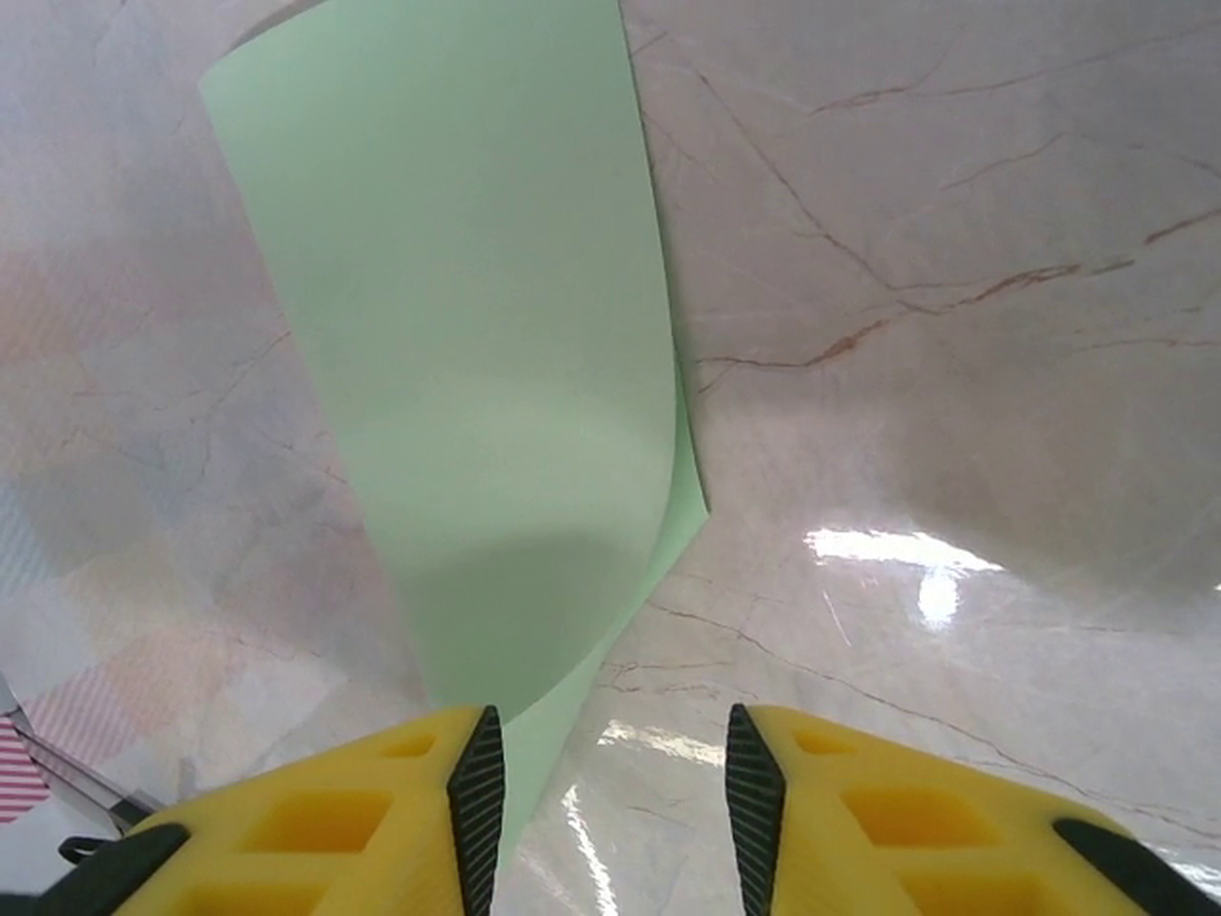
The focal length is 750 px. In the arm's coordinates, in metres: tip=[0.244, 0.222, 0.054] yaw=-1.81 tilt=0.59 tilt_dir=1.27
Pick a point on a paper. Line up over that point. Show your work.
Paper: at (439, 163)
Where the gripper would land: (761, 572)
Error right in the picture ≈ -0.064 m
Error up in the picture ≈ 0.065 m
Picture right, in the arm's axes = (cos(yaw), sin(yaw)) = (cos(-1.81), sin(-1.81)) = (-0.237, -0.972)
Picture up, in the arm's axes = (-sin(yaw), cos(yaw)) = (0.972, -0.237)
Move = error right * picture right + error up * picture up = -0.064 * (-0.237, -0.972) + 0.065 * (0.972, -0.237) = (0.078, 0.047) m
Goal = tip + move = (0.244, 0.222) + (0.078, 0.047) = (0.322, 0.269) m
Length of the move = sqrt(0.078^2 + 0.047^2) = 0.091 m
Lined up already (within 0.02 m)? 0.091 >= 0.02, so no
